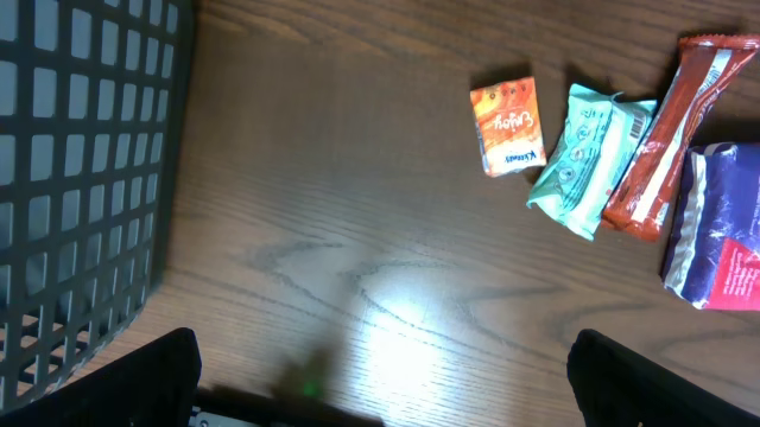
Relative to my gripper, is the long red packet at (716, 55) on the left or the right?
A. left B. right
B.

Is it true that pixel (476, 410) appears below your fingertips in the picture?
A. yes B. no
A.

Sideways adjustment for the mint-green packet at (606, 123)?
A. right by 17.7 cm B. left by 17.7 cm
A.

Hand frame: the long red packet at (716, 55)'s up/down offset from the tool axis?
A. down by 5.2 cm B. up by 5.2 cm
B.

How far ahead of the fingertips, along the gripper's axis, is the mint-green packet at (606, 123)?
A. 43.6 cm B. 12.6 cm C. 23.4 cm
C.

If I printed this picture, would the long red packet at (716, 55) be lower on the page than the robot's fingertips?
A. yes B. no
B.

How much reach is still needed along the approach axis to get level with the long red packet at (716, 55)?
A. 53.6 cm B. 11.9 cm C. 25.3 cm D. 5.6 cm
C.

